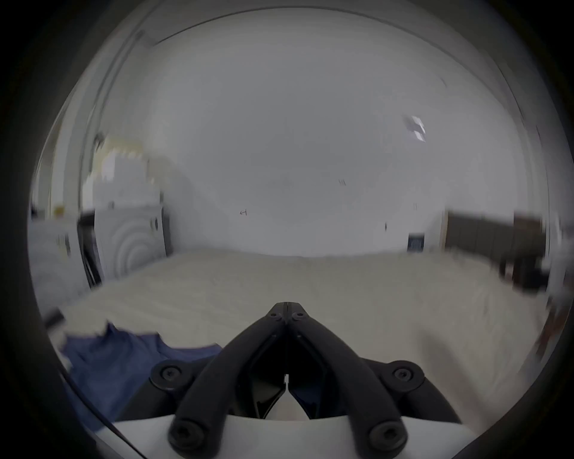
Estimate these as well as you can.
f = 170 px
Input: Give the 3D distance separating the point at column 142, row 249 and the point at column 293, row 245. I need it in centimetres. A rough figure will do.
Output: 99 centimetres
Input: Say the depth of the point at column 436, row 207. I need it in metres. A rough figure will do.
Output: 1.05 metres
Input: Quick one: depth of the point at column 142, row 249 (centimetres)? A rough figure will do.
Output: 80 centimetres
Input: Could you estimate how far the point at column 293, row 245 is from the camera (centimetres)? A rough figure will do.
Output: 111 centimetres
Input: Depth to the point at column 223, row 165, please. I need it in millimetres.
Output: 1051 millimetres
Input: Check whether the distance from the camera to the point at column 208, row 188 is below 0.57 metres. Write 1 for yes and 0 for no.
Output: 0
